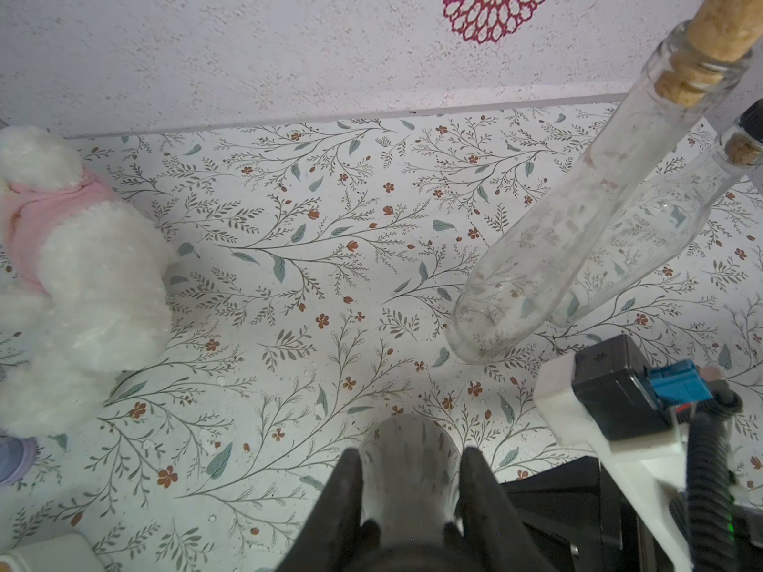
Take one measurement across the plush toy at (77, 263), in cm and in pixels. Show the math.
Real size ≈ 23.9 cm
Edge pixels: (74, 148), (82, 422)
Size in pixels = sqrt((82 - 74)^2 + (422 - 148)^2) = 274 px
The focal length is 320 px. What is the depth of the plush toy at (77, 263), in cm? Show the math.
Distance from the camera = focal length * real size / size in pixels = 320 * 23.9 / 274 = 27.9 cm
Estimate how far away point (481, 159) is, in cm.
50.7
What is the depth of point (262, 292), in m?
0.398
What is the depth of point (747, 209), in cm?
50.4
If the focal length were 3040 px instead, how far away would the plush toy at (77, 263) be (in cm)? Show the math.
Distance from the camera = focal length * real size / size in pixels = 3040 * 23.9 / 274 = 265.2 cm
